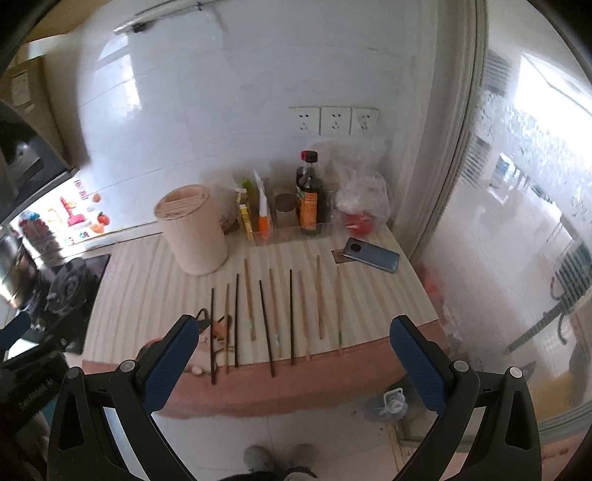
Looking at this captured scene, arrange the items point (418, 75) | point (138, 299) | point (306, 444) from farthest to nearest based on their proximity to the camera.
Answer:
point (306, 444) > point (138, 299) > point (418, 75)

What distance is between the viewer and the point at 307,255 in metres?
0.624

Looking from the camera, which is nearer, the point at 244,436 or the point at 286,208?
the point at 286,208

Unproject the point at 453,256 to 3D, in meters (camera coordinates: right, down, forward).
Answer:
(0.466, 0.016, 0.559)

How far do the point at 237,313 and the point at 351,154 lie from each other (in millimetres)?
539

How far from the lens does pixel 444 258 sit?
1.960ft

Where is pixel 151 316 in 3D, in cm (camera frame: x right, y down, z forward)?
(-37.5, 17.1, 49.4)

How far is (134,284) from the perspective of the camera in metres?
0.562

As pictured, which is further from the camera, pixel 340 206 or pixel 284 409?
pixel 340 206

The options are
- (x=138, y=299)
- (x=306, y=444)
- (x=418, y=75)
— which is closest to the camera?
(x=418, y=75)

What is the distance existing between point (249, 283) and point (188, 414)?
0.381 m

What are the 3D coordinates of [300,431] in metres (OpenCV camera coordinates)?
(0.025, 0.887, 0.870)

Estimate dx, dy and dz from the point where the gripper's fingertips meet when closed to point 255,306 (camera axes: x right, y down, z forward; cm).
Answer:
(-9.4, 9.3, 39.3)

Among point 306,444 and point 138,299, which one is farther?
point 306,444

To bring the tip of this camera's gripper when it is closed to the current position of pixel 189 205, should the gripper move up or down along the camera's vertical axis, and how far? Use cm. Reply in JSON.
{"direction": "up", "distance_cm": 13.9}

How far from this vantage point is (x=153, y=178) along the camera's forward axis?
0.559 meters

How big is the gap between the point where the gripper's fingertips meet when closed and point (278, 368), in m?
0.360

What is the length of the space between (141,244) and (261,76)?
652 millimetres

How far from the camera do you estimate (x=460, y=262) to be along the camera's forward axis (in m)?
0.531

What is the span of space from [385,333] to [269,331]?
0.855 ft

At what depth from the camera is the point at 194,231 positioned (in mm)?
484

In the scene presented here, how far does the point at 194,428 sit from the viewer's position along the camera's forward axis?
845mm

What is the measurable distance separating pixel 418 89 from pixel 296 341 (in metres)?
0.674

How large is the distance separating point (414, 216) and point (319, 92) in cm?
47.6

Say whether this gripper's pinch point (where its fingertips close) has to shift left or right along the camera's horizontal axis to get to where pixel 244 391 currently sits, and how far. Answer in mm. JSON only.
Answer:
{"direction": "left", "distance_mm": 103}

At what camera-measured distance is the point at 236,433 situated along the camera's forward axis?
853 millimetres

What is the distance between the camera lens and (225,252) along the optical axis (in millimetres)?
605
